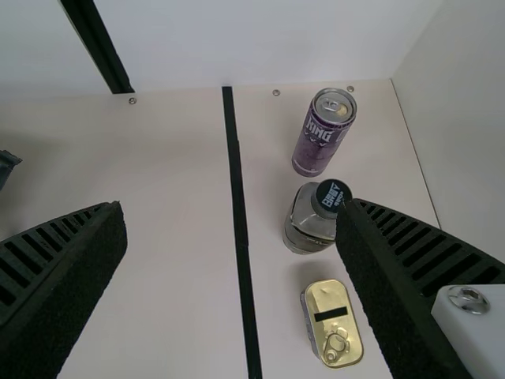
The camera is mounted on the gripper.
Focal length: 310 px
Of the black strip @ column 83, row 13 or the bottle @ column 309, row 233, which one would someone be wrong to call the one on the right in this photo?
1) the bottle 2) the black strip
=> 2)
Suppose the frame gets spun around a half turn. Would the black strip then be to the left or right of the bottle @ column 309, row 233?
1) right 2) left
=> 1)
